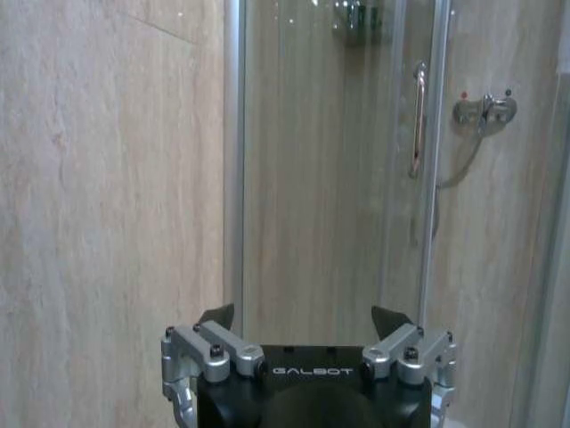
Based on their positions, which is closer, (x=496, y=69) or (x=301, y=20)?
(x=301, y=20)

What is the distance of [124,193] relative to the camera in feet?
1.66

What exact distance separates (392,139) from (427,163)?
70 mm

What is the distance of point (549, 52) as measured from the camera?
0.99 metres

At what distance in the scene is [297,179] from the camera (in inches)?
25.67

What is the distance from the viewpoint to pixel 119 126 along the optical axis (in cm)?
48.7

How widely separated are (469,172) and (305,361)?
49.35 inches

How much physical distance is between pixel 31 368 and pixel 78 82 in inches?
12.55

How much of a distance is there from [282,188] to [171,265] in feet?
0.89

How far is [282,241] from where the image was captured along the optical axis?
0.68m

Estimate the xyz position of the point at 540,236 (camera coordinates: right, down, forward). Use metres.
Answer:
(0.899, 0.052, 1.038)

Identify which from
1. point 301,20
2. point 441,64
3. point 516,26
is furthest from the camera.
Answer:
point 516,26

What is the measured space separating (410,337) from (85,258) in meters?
0.50

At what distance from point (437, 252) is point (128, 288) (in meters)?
1.11

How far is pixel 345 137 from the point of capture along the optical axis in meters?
0.59

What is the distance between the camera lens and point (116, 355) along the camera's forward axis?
20.58 inches

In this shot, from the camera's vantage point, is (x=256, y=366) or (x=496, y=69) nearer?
(x=256, y=366)

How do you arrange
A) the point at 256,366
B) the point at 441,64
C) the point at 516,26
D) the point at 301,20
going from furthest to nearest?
the point at 516,26 > the point at 301,20 > the point at 441,64 > the point at 256,366

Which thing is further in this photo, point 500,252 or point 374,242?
point 500,252

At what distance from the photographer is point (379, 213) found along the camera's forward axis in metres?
0.57

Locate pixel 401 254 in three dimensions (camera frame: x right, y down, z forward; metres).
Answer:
(0.216, 0.054, 0.561)

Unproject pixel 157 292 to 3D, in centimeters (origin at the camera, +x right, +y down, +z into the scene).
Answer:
(-26.4, 11.3, 58.1)

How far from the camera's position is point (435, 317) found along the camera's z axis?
123.2 centimetres
